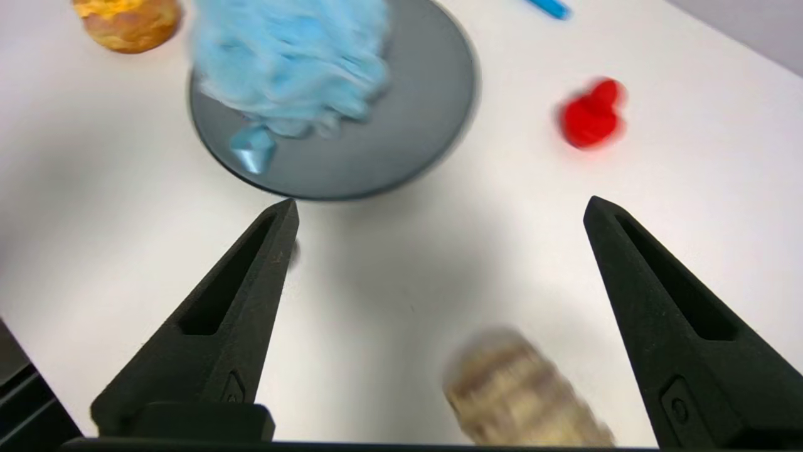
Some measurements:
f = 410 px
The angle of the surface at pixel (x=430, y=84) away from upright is 72°.
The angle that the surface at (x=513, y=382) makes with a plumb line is 80°.
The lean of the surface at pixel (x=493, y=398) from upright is 68°.
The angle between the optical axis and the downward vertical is 25°.
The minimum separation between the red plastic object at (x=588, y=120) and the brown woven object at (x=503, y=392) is 16.8 centimetres.
